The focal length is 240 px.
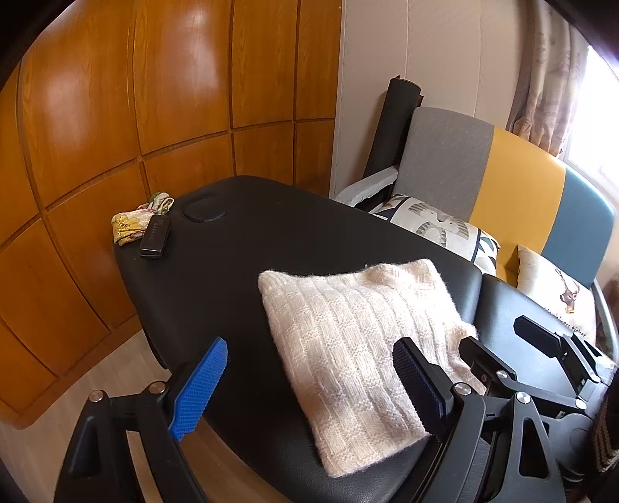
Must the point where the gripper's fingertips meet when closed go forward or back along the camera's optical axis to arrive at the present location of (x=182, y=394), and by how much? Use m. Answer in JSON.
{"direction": "back", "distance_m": 0.060}

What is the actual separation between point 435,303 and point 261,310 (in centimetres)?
25.4

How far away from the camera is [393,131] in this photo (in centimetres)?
96.4

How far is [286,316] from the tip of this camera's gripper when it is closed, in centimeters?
15.4

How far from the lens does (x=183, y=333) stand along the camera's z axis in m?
0.320

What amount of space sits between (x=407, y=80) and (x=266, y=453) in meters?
1.511

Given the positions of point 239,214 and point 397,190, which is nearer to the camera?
point 239,214

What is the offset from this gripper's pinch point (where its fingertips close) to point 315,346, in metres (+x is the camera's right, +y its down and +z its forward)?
(0.008, 0.044, 0.107)

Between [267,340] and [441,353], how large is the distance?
0.228 metres

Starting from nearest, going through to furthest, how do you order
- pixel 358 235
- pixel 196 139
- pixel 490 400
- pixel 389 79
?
pixel 490 400 → pixel 358 235 → pixel 196 139 → pixel 389 79

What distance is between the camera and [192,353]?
29.6 centimetres

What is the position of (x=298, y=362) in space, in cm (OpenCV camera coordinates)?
(-1.1, 9.5, 23.4)

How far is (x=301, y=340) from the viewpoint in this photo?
0.816ft

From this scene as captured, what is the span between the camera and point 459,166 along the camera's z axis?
2.582 ft

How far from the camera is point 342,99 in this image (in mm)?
1200

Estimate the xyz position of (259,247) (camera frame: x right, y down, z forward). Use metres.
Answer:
(-0.103, -0.047, 0.488)

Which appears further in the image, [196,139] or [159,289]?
[196,139]

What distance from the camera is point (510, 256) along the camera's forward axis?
0.742m

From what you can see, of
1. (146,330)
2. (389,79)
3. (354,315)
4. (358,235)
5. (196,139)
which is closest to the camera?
(354,315)

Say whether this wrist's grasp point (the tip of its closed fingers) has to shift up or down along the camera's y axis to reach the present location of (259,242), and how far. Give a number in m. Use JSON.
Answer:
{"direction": "up", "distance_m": 0.094}

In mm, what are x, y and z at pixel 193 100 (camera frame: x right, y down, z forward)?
(-415, -614, 621)

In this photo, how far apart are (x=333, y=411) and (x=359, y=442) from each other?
0.135ft

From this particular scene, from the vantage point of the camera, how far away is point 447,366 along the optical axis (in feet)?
0.726

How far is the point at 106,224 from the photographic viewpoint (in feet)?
1.918

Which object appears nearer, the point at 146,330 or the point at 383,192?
the point at 146,330

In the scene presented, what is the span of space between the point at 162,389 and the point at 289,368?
18.0cm

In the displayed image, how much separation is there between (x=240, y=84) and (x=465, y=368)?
3.635 feet
